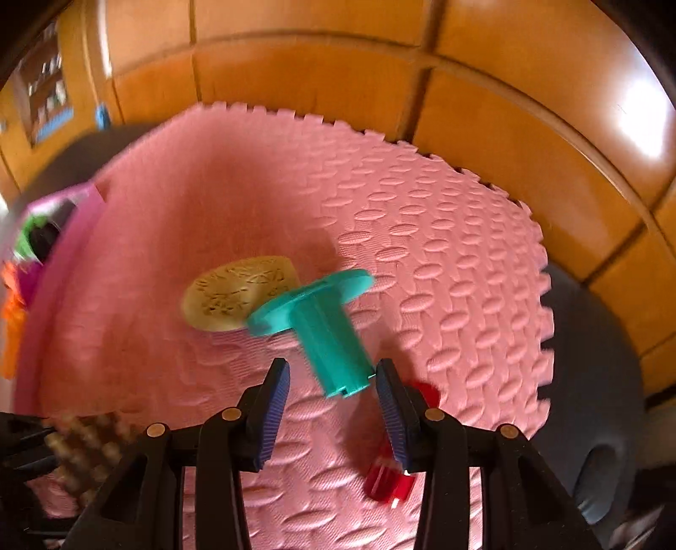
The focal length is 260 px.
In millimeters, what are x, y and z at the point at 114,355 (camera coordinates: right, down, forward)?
(-160, 44, 138)

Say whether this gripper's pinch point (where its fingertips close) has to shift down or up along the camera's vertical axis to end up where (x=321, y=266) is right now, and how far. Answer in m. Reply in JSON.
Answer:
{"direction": "up", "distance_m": 0.058}

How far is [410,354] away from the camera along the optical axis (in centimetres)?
16.4

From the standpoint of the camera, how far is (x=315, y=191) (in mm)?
231

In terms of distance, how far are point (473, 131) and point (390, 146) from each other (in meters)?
0.112

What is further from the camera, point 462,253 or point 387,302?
point 462,253

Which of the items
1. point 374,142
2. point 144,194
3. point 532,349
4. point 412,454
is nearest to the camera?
point 412,454

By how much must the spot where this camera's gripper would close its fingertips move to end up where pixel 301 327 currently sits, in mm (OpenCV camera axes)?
(-17, -20, 5)

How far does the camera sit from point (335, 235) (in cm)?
20.6

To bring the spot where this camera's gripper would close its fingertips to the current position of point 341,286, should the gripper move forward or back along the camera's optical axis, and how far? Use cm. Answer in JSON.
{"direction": "forward", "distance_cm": 1.9}

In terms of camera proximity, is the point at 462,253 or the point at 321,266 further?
the point at 462,253

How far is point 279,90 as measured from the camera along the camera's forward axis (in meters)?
0.294

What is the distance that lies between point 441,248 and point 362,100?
0.232m

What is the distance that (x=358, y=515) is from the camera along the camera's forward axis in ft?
0.364

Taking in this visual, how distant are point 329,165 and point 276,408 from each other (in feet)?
0.795

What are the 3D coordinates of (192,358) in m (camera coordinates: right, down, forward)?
(-0.091, 0.041, 0.148)

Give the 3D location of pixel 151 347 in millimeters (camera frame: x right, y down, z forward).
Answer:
(-126, 36, 146)

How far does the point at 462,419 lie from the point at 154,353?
0.700 feet

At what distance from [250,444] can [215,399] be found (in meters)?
0.084

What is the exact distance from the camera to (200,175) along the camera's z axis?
23.3cm

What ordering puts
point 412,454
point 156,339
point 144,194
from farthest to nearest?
point 144,194 > point 156,339 > point 412,454

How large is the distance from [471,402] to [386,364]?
91mm

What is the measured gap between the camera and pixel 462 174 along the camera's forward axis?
0.284 m

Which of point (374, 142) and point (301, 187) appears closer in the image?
point (301, 187)

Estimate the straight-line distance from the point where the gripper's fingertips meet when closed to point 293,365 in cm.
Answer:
3.6

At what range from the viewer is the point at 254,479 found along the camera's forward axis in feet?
0.384

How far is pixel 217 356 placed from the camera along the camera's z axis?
15.1 cm
